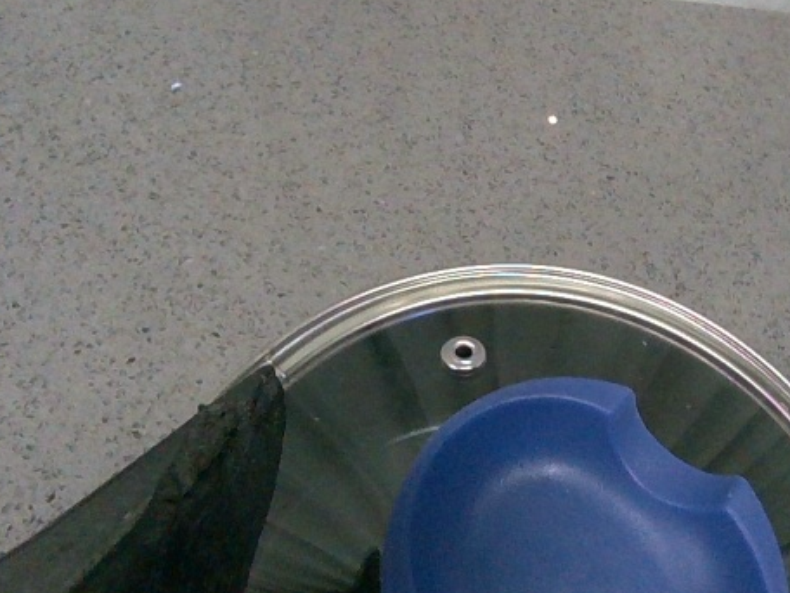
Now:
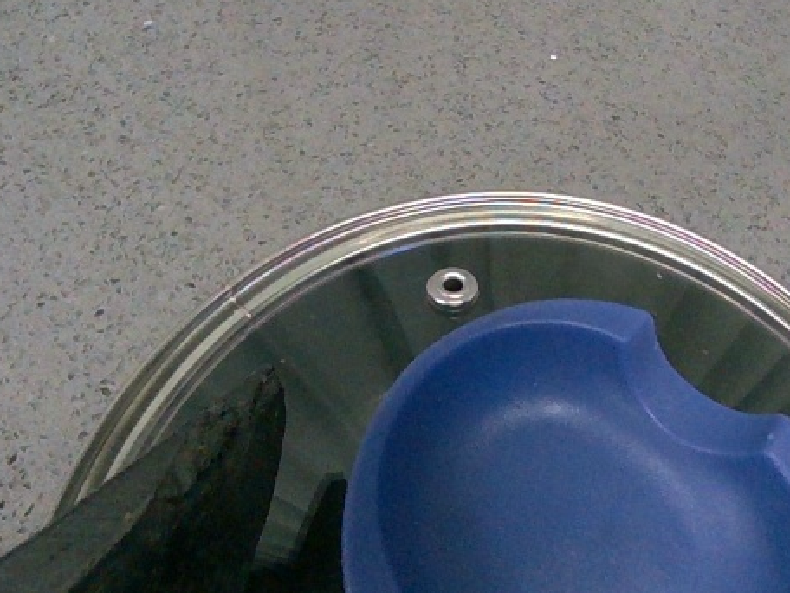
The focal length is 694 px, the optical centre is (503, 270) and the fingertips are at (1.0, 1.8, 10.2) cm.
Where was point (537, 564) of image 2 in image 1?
out of view
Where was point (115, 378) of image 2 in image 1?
[145, 422]
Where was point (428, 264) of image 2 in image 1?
[440, 330]
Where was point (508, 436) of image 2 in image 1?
[513, 491]
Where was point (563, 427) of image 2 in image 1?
[559, 484]
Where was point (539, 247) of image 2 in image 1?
[538, 314]
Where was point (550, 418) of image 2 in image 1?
[548, 476]
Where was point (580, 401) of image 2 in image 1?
[572, 462]
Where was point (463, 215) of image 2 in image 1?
[470, 285]
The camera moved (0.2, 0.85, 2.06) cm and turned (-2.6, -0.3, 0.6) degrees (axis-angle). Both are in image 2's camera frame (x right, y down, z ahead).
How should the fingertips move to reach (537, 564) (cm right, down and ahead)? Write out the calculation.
Match in image 1: out of view, so can't triangulate
Depth by eye ~ 8.3 cm
Right of the camera = (x - centre x) * depth / focal length = (537 - 503) * 8.3 / 694 = 0.4 cm
Down from the camera = (y - centre y) * depth / focal length = (564 - 270) * 8.3 / 694 = 3.5 cm
Offset = (right, down, depth) - fingertips = (0.4, 3.5, 8.3) - (1.0, 1.8, 10.2) = (-0.6, 1.7, -1.9) cm
Between the fingers? yes
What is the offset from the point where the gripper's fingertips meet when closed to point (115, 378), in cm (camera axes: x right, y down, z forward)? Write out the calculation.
Match in image 1: (145, 422)
Lens distortion: small
With the camera's turn undone = (145, 422) rotated by (2.6, 0.3, -0.6) degrees = (154, 393)
Disparity in x = 154 - 115 = 39 px
Pixels from centre = 154 - 503 = -349 px
Depth = (focal length * move right - pixels from centre * move ahead) / disparity = (694 * 0.2 - (-349) * 2.06) / 39 = (138.8 - (-718.94)) / 39 = 857.74 / 39 = 22.0 cm
Right of the camera = (x - centre x) * depth / focal length = (115 - 503) * 22.0 / 694 = -12.3 cm
Down from the camera = (y - centre y) * depth / focal length = (378 - 270) * 22.0 / 694 = 3.4 cm
Offset = (right, down, depth) - fingertips = (-12.3, 3.4, 22.0) - (1.0, 1.8, 10.2) = (-13.3, 1.6, 11.8) cm
Between the fingers? no
